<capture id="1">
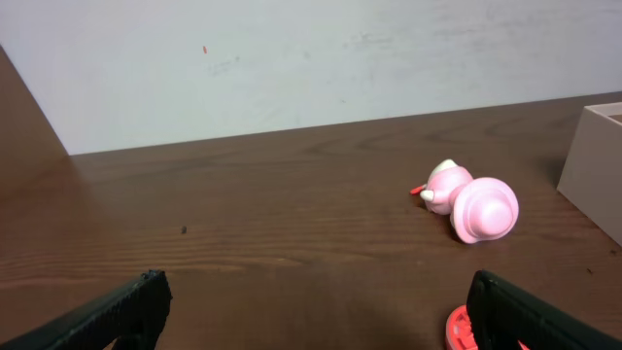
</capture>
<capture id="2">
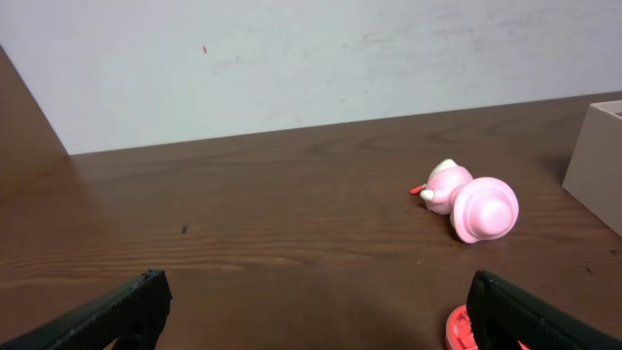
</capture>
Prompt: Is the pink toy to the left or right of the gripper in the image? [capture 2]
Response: right

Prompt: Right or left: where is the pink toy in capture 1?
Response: right

